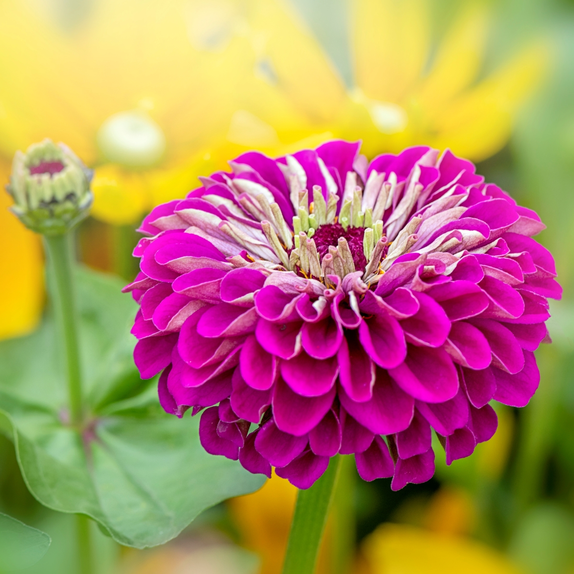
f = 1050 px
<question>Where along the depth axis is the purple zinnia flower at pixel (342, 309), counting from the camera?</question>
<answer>19.7 centimetres.</answer>
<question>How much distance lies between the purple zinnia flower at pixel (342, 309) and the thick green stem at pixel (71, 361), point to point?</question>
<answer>8.0 centimetres.</answer>
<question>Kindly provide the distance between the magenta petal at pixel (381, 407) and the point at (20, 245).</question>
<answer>15.8 centimetres.</answer>
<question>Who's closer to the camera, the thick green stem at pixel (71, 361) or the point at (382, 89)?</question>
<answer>The thick green stem at pixel (71, 361).</answer>
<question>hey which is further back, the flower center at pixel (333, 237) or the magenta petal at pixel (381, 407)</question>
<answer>The flower center.</answer>
